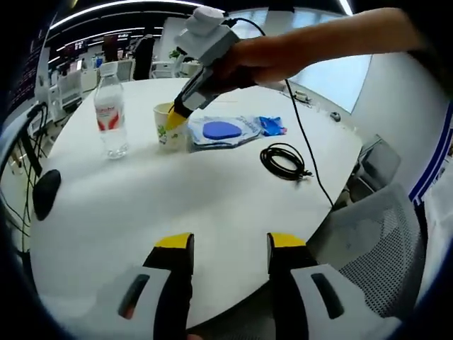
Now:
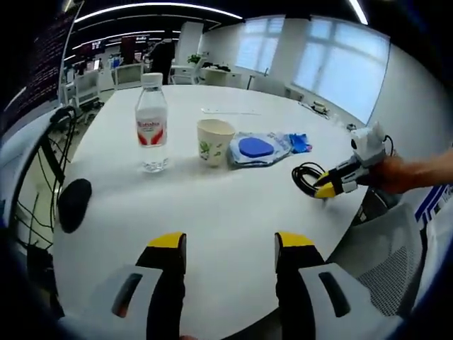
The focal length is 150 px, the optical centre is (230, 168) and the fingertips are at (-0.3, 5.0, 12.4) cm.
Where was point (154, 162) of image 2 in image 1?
[115, 148]
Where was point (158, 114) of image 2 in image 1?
[114, 100]
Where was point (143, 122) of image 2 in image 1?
[100, 108]
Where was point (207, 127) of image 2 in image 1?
[162, 110]
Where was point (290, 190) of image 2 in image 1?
[259, 173]
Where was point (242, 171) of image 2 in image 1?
[203, 153]
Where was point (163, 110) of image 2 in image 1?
[119, 95]
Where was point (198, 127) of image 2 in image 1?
[155, 111]
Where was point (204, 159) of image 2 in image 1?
[163, 142]
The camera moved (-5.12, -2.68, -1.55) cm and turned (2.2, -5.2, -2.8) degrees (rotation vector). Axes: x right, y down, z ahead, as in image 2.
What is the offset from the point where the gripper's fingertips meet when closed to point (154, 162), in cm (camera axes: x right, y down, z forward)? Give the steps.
Same point in image 1: (115, 148)
Lens distortion: too large to triangulate
Depth ~ 24.2 cm
Right of the camera ~ -13.6 cm
Down from the camera ~ -1.1 cm
Offset = (right, down, depth) - fingertips = (-13.6, -1.1, 24.2) - (-0.3, 5.0, 12.4) = (-13.3, -6.1, 11.8) cm
Between the fingers? no
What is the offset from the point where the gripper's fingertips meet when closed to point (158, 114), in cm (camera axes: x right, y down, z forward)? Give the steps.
Same point in image 1: (114, 100)
Lens distortion: too large to triangulate
Depth ~ 19.2 cm
Right of the camera ~ -10.6 cm
Down from the camera ~ -8.0 cm
Offset = (right, down, depth) - fingertips = (-10.6, -8.0, 19.2) - (-0.3, 5.0, 12.4) = (-10.3, -13.0, 6.8) cm
Between the fingers? no
